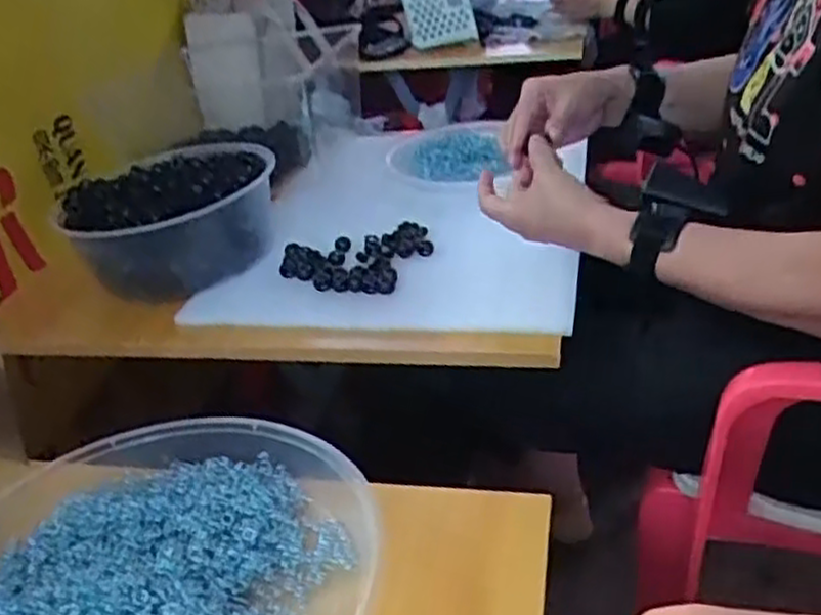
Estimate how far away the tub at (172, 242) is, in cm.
84.8
